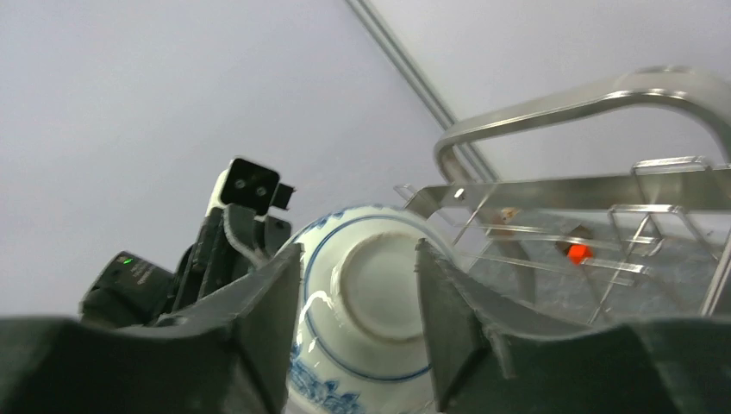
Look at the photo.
Of the two, the spot at pixel (263,339) and the spot at pixel (645,347), which one is farther back? Tell me briefly. Looks like the spot at pixel (263,339).
How do the spot at pixel (558,98) and the spot at pixel (533,47) compare, which is closer to the camera? Tell me briefly. The spot at pixel (558,98) sits closer.
Compared with the spot at pixel (422,229), is the spot at pixel (398,160) closer to the camera? (Y/N) N
Under 100 centimetres from the camera, the spot at pixel (37,94)? (Y/N) Y
The spot at pixel (263,339) and the spot at pixel (533,47): distance? Roughly is fine. Tell me briefly. Estimated: 57 centimetres.
